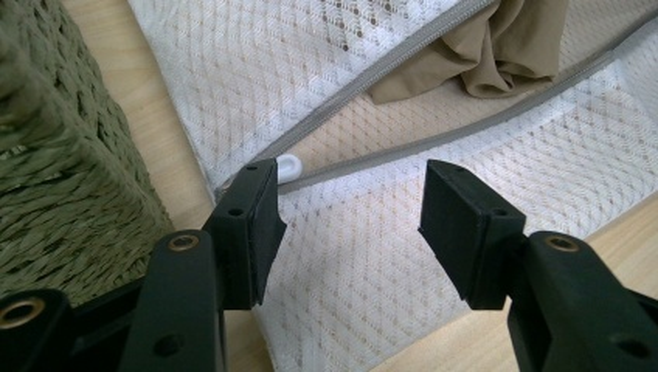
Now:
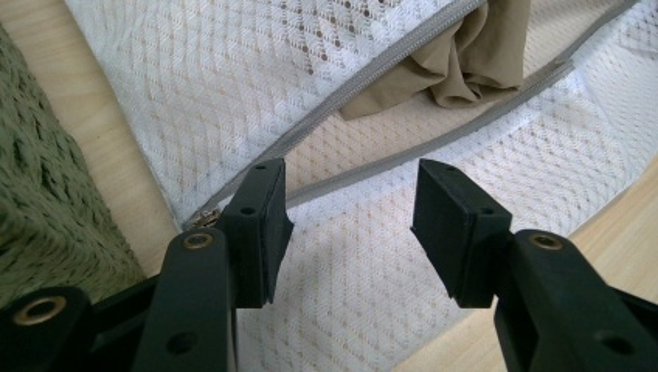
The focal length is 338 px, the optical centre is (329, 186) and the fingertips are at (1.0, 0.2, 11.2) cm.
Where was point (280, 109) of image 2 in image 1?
[314, 84]
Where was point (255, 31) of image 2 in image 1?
[294, 8]
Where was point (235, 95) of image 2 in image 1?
[271, 69]
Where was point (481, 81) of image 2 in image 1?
[515, 69]
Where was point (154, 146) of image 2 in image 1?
[192, 116]
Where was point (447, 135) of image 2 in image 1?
[476, 124]
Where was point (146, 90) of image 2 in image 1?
[189, 63]
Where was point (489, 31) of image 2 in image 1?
[525, 17]
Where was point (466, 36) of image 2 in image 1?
[501, 21]
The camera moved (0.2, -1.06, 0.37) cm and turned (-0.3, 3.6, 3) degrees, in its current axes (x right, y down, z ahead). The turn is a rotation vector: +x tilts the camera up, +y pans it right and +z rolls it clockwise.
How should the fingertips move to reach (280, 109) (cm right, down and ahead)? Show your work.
Match in image 1: (314, 84)
Lens distortion: small
Without the rotation = (314, 84) rotated by (0.3, -3.6, -3) degrees = (287, 83)
Disparity in y = 83 - 109 = -26 px
Pixels from centre = 83 - 186 = -103 px
Depth = (focal length * move down - pixels from centre * move ahead) / disparity = (338 * (-1.06) - (-103) * 0.37) / (-26) = (-358.28 - (-38.11)) / (-26) = -320.17 / (-26) = 12.3 cm
Right of the camera = (x - centre x) * depth / focal length = (280 - 329) * 12.3 / 338 = -1.8 cm
Down from the camera = (y - centre y) * depth / focal length = (109 - 186) * 12.3 / 338 = -2.8 cm
Offset = (right, down, depth) - fingertips = (-1.8, -2.8, 12.3) - (1.0, 0.2, 11.2) = (-2.8, -3.0, 1.1) cm
Between the fingers? no
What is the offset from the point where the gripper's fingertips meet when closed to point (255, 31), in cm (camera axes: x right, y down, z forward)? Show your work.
Match in image 1: (294, 8)
Lens distortion: small
Without the rotation = (294, 8) rotated by (0.3, -3.6, -3) degrees = (263, 7)
Disparity in y = 7 - 31 = -24 px
Pixels from centre = 7 - 186 = -179 px
Depth = (focal length * move down - pixels from centre * move ahead) / disparity = (338 * (-1.06) - (-179) * 0.37) / (-24) = (-358.28 - (-66.23)) / (-24) = -292.05 / (-24) = 12.2 cm
Right of the camera = (x - centre x) * depth / focal length = (255 - 329) * 12.2 / 338 = -2.7 cm
Down from the camera = (y - centre y) * depth / focal length = (31 - 186) * 12.2 / 338 = -5.6 cm
Offset = (right, down, depth) - fingertips = (-2.7, -5.6, 12.2) - (1.0, 0.2, 11.2) = (-3.7, -5.8, 1.0) cm
Between the fingers? no
